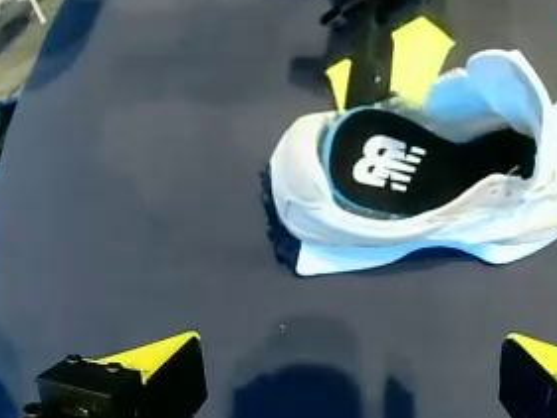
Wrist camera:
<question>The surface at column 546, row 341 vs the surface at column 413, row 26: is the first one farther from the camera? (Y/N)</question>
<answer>Y</answer>
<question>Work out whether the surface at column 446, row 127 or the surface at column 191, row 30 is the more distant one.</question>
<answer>surface at column 191, row 30</answer>
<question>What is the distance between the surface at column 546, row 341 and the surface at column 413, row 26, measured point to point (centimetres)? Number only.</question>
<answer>26</answer>
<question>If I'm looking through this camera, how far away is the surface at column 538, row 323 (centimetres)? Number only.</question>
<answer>27</answer>
